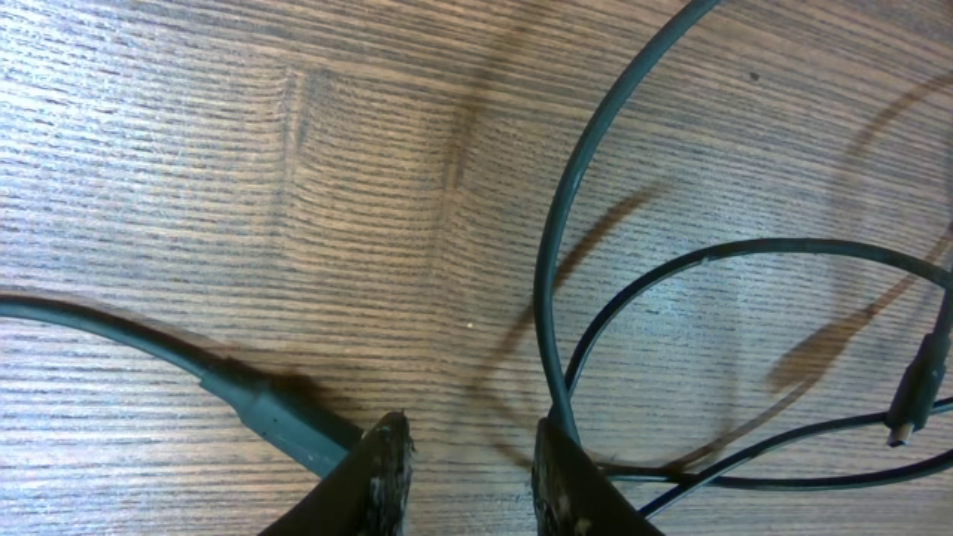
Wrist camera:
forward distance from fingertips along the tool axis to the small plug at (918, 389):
0.051 m
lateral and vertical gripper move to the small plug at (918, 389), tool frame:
0.143 m to the right; 0.030 m down
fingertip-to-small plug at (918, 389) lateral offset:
0.143 m to the right
